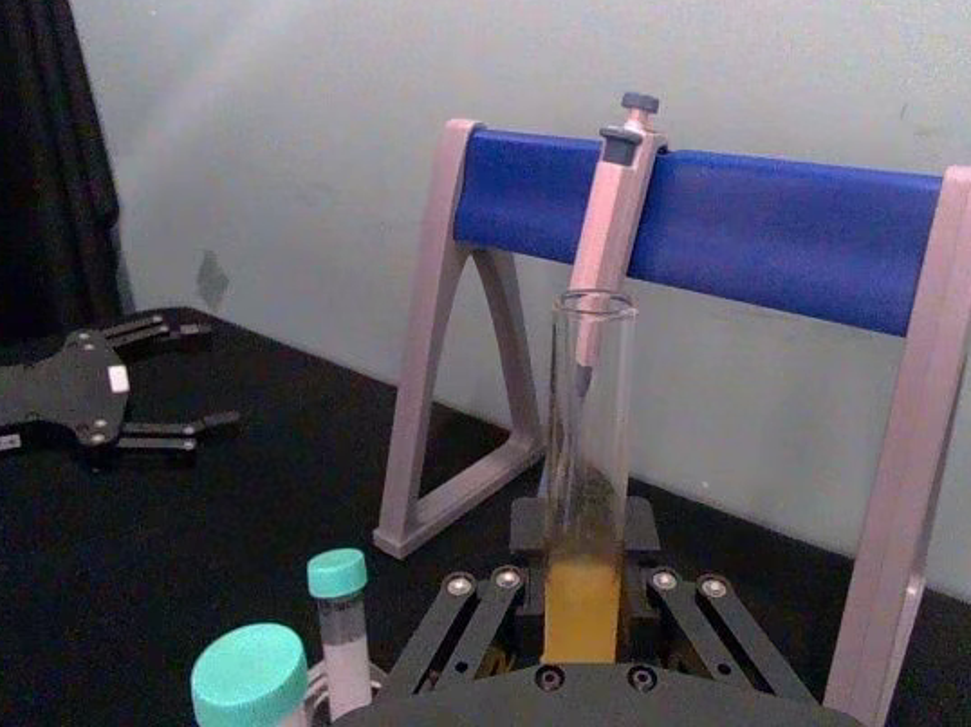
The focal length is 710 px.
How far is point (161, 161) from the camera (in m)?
0.85
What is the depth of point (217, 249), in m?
0.83
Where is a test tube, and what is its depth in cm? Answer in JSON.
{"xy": [249, 677], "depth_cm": 22.3}
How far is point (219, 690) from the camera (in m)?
0.22
